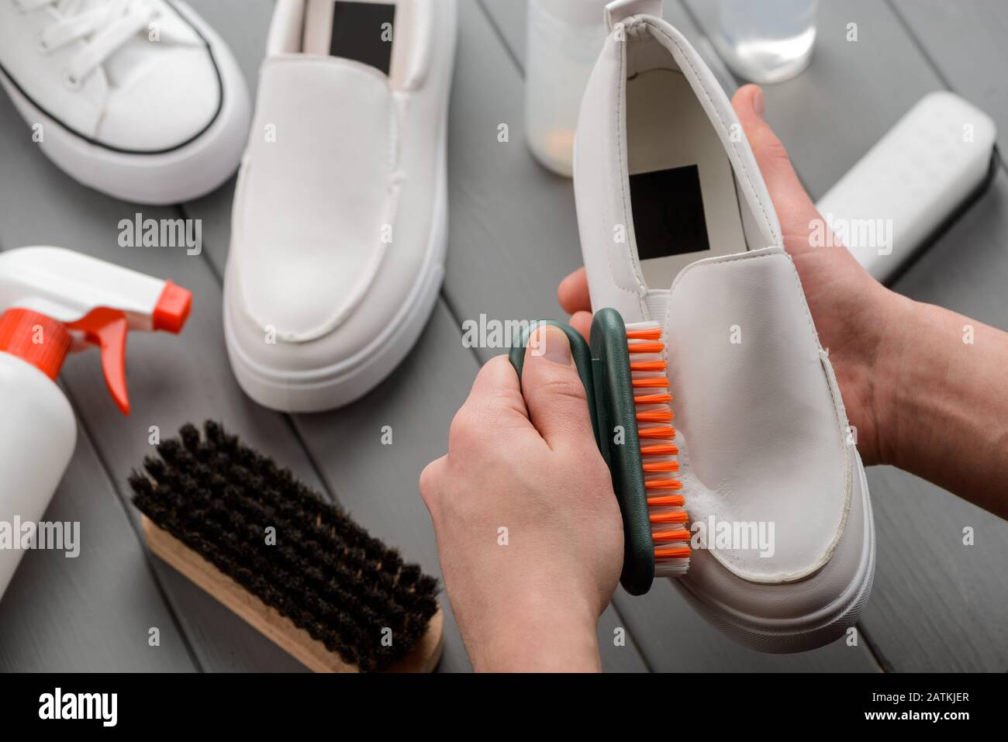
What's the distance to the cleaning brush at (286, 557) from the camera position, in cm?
Somewhere near 62.9cm.
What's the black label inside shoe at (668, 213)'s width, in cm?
Best guess: 3.5cm.
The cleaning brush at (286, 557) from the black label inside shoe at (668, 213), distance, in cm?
I get 21.7cm.
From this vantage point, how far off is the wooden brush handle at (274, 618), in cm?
Maybe 64.3cm.
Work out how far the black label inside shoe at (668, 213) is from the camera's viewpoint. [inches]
It's about 23.9in away.
